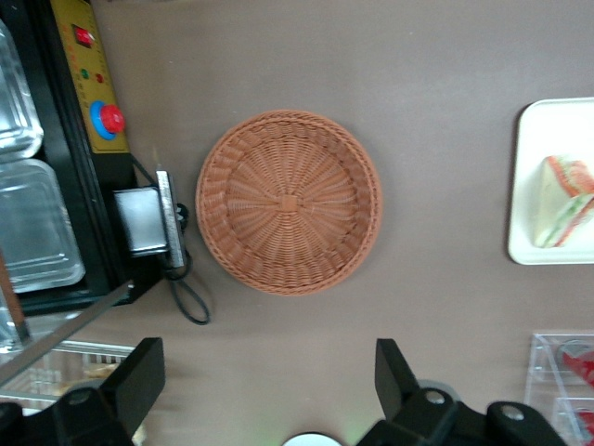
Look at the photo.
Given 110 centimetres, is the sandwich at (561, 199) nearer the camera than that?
Yes.

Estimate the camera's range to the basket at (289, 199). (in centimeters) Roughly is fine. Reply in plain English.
About 60 centimetres from the camera.

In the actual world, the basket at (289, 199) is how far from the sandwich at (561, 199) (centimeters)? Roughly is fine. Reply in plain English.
Close to 41 centimetres.

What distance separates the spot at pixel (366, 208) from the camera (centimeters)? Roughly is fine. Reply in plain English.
Somewhere near 57 centimetres.

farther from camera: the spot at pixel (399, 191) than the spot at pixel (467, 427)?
Yes.

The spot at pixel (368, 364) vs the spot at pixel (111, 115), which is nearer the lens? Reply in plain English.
Looks like the spot at pixel (111, 115).

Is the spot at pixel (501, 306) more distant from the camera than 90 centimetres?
No.

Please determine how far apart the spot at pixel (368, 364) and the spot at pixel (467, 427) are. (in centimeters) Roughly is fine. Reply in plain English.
I get 62 centimetres.

